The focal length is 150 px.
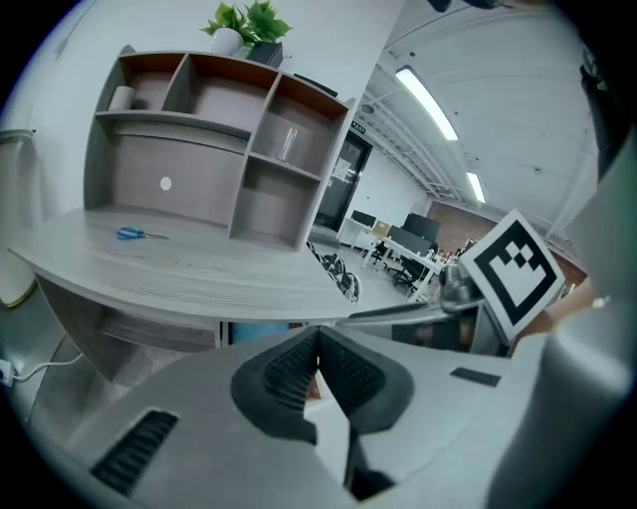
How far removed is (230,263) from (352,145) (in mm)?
3997

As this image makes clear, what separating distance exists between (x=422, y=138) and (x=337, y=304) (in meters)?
3.675

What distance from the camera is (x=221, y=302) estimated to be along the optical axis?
0.739 feet

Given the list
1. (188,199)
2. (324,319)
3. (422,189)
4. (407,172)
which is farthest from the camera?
(422,189)

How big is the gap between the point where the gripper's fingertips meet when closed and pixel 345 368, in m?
0.041

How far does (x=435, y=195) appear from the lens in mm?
4147

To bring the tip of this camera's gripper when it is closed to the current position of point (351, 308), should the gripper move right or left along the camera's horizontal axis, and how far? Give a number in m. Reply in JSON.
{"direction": "right", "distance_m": 0.077}

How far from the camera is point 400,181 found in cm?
386.6

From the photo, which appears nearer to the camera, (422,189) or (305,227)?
(305,227)

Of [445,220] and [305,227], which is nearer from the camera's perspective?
[305,227]

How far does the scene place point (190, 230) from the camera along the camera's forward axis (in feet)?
1.306

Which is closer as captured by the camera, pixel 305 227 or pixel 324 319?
pixel 324 319

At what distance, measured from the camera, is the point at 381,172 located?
3.585m

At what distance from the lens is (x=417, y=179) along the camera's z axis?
3.859 m

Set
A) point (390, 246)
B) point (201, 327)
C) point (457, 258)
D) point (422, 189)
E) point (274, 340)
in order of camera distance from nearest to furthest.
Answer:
point (274, 340) < point (201, 327) < point (457, 258) < point (390, 246) < point (422, 189)

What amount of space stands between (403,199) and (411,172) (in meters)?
0.880

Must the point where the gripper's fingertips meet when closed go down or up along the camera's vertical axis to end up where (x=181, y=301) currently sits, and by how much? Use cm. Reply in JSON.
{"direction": "down", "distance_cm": 2.6}

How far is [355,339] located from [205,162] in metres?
0.663

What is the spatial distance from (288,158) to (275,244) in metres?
0.318

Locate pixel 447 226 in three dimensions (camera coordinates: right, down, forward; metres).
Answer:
(4.335, -0.894, 4.063)

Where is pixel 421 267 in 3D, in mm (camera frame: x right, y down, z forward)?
(1893, 277, 2414)

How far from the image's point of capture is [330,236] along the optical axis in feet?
12.086

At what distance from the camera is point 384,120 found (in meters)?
2.152

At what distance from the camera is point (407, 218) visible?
239.6 cm

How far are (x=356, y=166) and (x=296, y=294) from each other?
3.967m

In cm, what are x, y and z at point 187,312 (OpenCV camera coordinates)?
(-19.7, 9.1, 17.6)

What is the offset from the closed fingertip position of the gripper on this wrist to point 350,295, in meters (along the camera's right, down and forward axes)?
(0.282, 0.324, 1.158)
